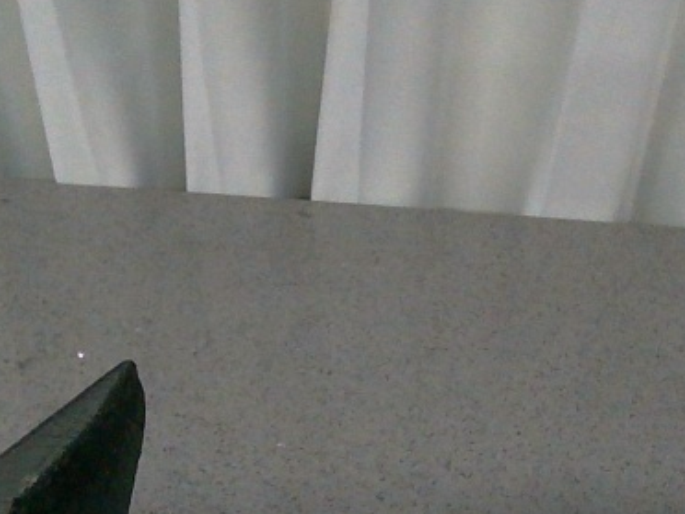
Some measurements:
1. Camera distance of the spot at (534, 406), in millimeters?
473 millimeters
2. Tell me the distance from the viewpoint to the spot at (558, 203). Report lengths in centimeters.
66.8 centimeters
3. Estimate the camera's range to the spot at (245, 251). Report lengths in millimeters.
629 millimeters
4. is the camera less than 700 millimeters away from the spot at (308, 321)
yes
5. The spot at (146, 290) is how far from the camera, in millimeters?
581 millimeters
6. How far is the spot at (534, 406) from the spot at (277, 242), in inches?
10.7 inches
